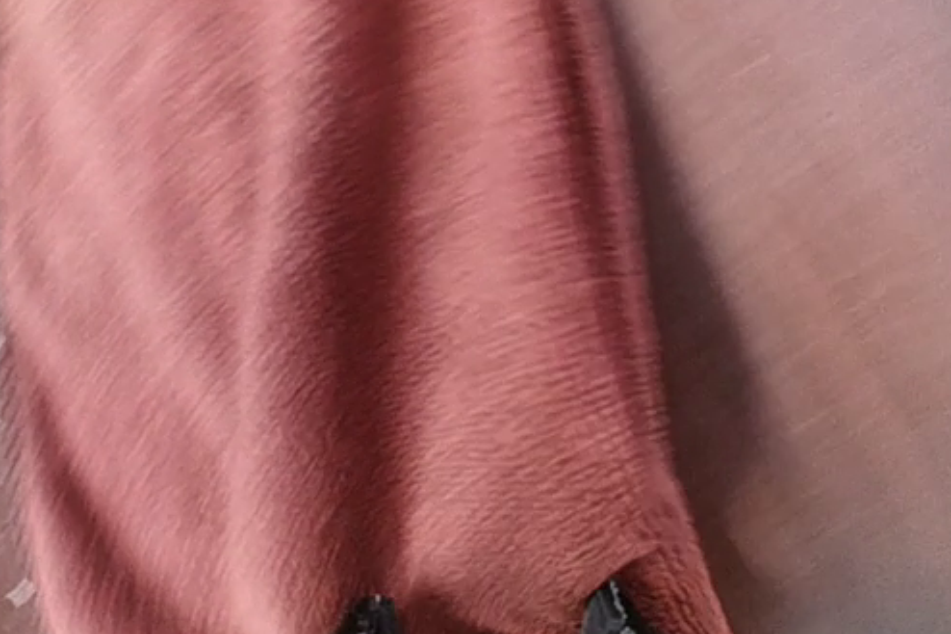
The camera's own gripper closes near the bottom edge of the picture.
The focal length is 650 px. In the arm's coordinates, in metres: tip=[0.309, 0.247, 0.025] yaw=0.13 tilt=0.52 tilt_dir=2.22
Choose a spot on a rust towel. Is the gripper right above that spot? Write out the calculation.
Rust towel: at (320, 272)
Where the gripper would land: (503, 608)
Error right in the picture ≈ -0.030 m
Error up in the picture ≈ 0.056 m
Picture right, in the arm's axes = (cos(yaw), sin(yaw)) = (cos(0.13), sin(0.13)) = (0.992, 0.130)
Picture up, in the arm's axes = (-sin(yaw), cos(yaw)) = (-0.130, 0.992)
Move = error right × picture right + error up × picture up = -0.030 × (0.992, 0.130) + 0.056 × (-0.130, 0.992) = (-0.037, 0.052) m
Target = tip + move = (0.309, 0.247) + (-0.037, 0.052) = (0.272, 0.299) m
Distance to move = √((-0.037)² + 0.052²) = 0.064 m
Lined up (within 0.02 m)? 0.064 ≥ 0.02, so no
